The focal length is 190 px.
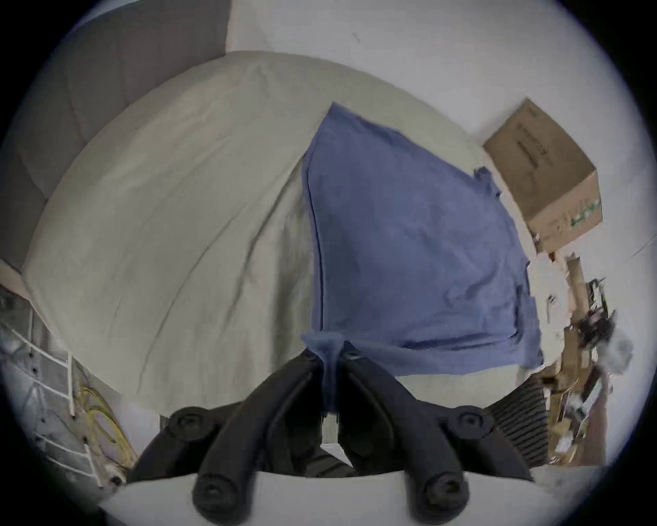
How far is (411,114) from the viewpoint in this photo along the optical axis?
0.469 m

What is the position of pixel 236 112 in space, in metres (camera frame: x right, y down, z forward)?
(-0.157, -0.259, 0.242)

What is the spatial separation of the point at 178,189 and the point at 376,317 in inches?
10.21

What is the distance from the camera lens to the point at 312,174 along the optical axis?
22.6cm

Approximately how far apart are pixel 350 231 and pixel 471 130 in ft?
4.037

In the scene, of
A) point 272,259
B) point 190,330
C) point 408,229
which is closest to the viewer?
point 190,330

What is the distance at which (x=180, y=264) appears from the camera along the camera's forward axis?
0.476ft

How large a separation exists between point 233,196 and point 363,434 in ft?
0.731

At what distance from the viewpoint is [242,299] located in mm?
154

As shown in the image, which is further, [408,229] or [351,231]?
[408,229]

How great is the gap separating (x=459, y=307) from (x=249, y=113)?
44.4cm

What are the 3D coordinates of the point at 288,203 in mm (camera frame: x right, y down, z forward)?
(-43, -65, 201)

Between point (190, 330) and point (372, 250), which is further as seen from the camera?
point (372, 250)

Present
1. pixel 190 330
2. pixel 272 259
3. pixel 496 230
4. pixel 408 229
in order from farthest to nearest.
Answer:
pixel 496 230, pixel 408 229, pixel 272 259, pixel 190 330

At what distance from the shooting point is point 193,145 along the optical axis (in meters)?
0.195

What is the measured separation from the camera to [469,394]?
199 mm

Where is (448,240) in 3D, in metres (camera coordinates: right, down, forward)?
(0.184, -0.036, 0.262)

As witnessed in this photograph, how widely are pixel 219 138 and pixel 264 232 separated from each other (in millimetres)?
176

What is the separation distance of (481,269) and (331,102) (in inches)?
17.85

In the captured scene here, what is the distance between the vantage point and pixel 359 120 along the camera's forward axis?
1.059 ft

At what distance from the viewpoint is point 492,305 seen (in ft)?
0.811

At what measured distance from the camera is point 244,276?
0.528 feet

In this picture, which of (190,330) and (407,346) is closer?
(190,330)
